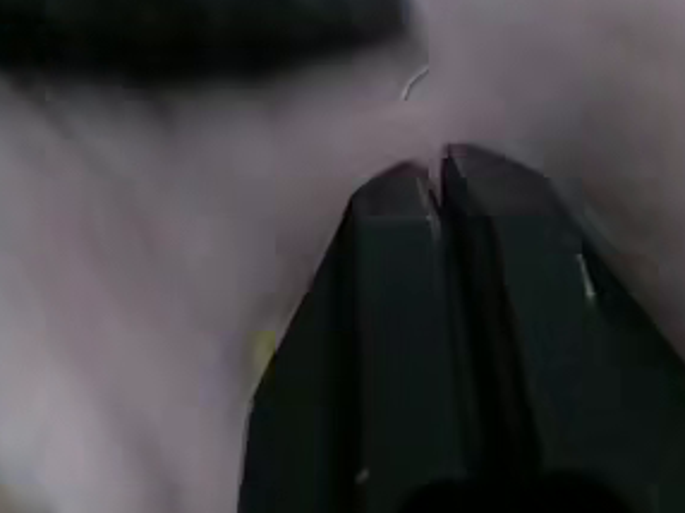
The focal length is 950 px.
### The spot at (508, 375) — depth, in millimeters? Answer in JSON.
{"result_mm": 65}

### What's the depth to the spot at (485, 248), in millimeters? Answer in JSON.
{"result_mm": 72}

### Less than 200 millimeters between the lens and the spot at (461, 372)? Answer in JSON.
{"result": true}

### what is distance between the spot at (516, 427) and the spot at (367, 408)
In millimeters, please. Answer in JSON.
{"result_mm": 10}

